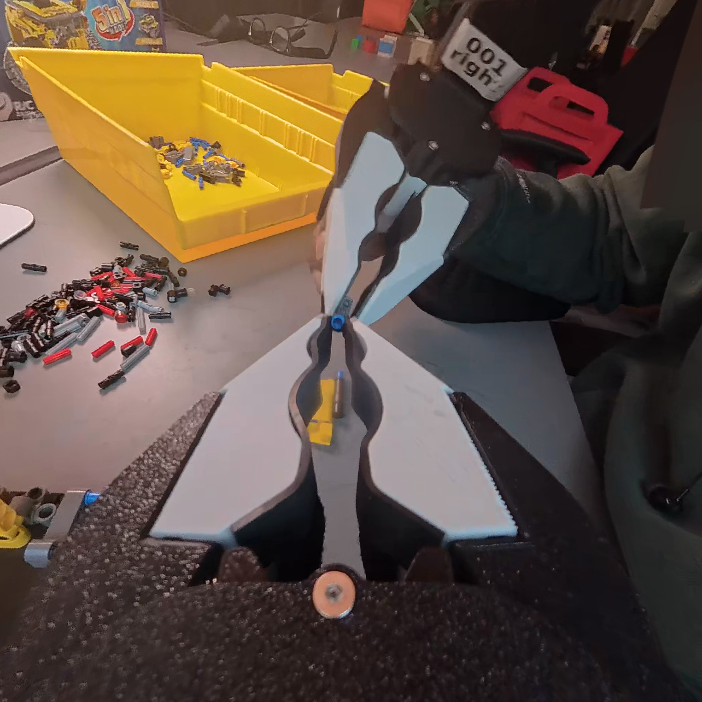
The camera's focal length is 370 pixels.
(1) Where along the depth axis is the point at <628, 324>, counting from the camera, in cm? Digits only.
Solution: 38
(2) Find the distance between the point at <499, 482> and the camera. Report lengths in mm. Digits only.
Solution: 73
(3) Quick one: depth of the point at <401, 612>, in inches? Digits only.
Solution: 2
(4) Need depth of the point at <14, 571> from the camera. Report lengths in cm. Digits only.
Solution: 14
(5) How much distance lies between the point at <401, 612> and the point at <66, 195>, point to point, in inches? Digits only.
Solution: 20
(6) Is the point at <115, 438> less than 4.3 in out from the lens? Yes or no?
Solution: No.
